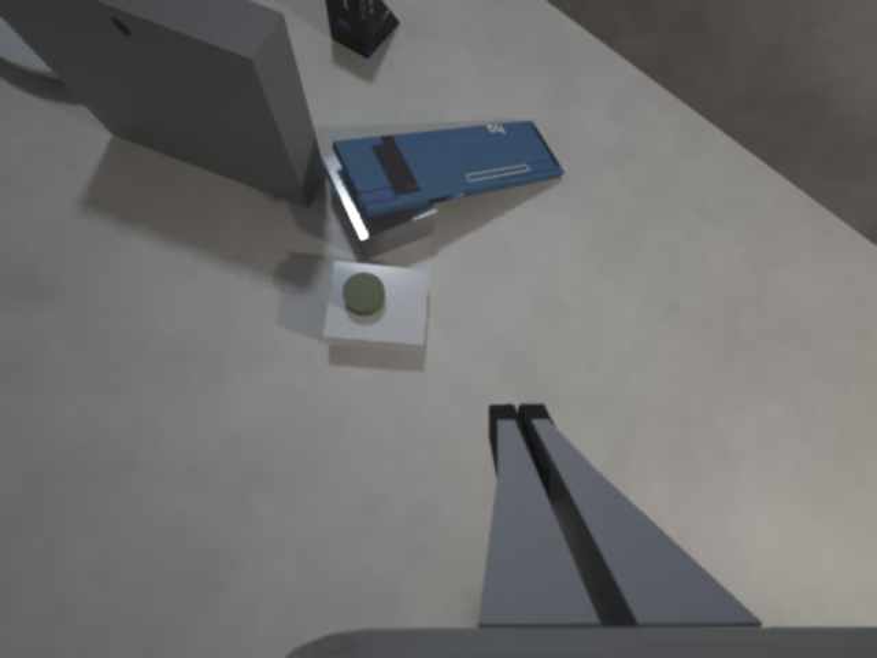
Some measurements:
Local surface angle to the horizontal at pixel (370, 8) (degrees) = 89°
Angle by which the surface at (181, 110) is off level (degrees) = 90°
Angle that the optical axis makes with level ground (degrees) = 73°
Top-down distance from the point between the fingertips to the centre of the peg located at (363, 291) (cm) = 11.7 cm
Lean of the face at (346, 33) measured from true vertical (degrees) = 0°
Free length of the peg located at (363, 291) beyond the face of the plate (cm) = 1.2 cm
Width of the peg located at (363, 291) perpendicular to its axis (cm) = 3.0 cm
